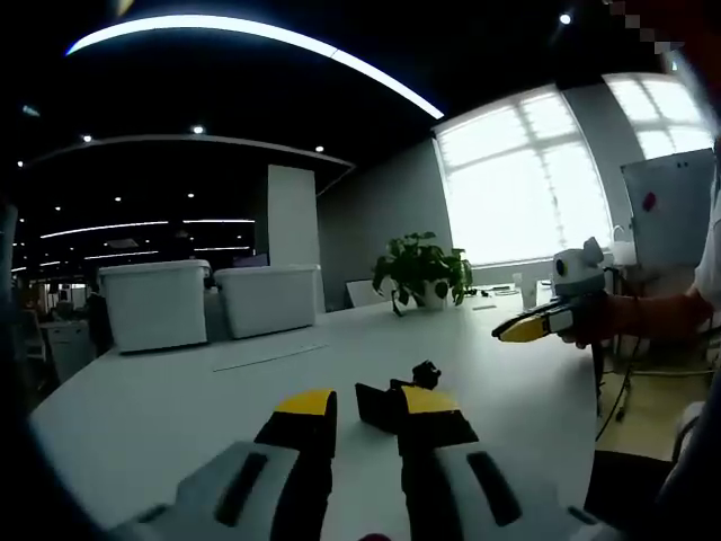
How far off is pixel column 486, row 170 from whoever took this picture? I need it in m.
2.26

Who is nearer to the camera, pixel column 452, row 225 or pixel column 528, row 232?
pixel column 528, row 232

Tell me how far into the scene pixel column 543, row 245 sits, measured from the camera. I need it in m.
1.85

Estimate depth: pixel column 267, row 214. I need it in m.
2.84

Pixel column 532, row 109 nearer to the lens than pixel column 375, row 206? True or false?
True

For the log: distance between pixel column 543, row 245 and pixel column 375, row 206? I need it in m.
2.32

